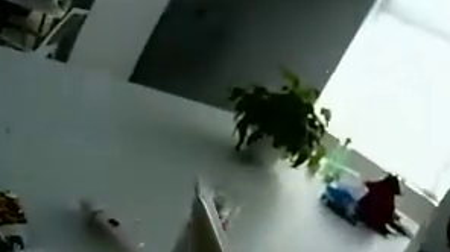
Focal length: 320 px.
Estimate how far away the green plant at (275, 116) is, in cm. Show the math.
Actual size ≈ 34.9 cm
Edges: (235, 110), (328, 124)
Size in the image = √((328 - 235)² + (124 - 110)²) = 94 px
Distance = focal length · actual size / size in the image = 320 · 34.9 / 94 = 118.8 cm
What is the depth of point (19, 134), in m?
0.482
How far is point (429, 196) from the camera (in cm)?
214.7
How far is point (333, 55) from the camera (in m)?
2.659
